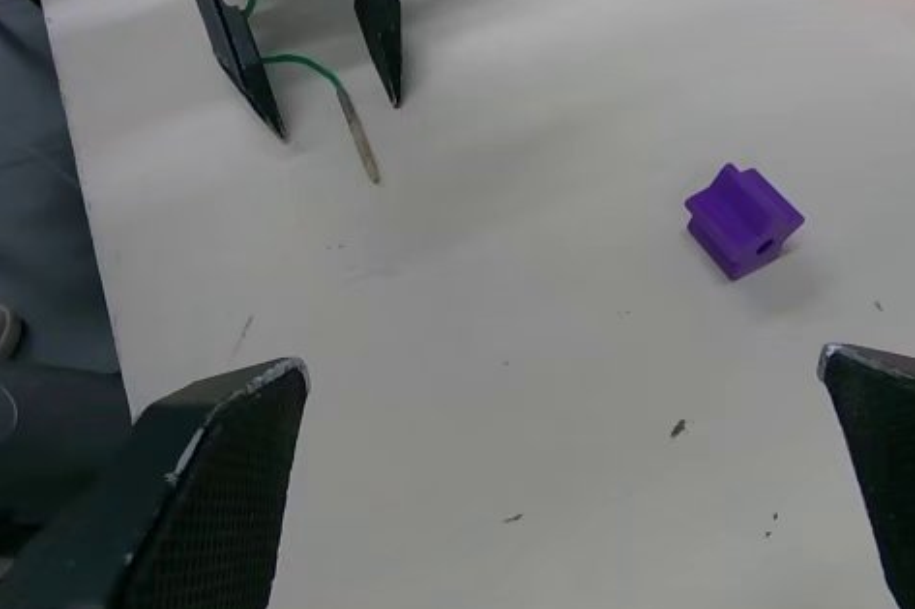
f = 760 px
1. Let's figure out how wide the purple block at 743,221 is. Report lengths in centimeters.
3.2
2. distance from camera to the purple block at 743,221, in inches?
10.7
